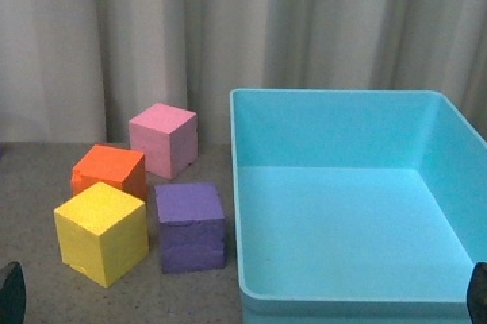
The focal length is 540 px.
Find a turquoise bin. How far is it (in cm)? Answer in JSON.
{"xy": [372, 196], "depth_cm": 60.5}
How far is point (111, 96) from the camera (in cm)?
73.3
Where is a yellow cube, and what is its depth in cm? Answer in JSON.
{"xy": [102, 227], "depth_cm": 46.3}
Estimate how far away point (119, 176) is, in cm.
53.5
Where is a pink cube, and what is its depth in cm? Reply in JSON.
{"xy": [161, 130], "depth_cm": 62.7}
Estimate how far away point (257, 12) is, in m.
0.656
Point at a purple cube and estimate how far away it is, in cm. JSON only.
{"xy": [192, 224], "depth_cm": 47.5}
